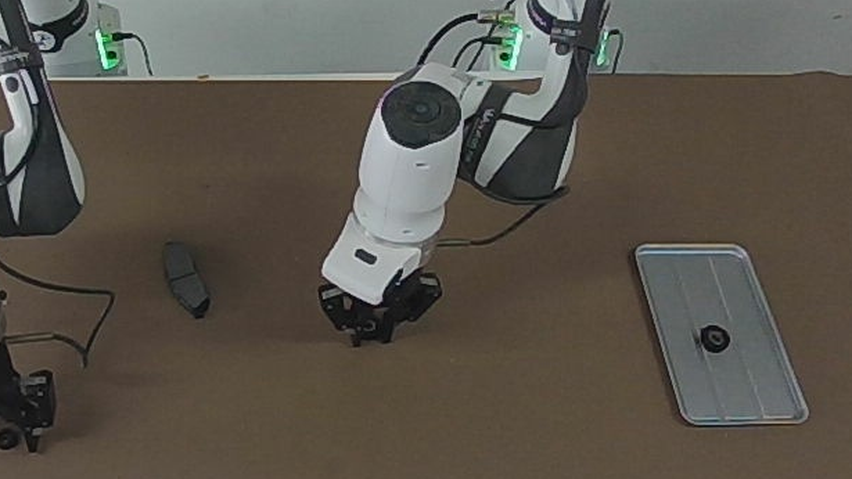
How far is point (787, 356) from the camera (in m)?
0.987
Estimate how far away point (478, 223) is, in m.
1.098
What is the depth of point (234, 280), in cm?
103.9
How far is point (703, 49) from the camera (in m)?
2.083
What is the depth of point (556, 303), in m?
1.027
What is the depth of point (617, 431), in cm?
93.2
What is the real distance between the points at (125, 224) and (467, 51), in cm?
68.4
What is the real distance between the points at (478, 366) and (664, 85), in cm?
56.1
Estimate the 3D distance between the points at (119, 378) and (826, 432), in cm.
78.6
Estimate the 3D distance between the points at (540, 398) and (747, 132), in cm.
54.1
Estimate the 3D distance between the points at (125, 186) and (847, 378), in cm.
90.4
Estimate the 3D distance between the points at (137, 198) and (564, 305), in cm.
55.6
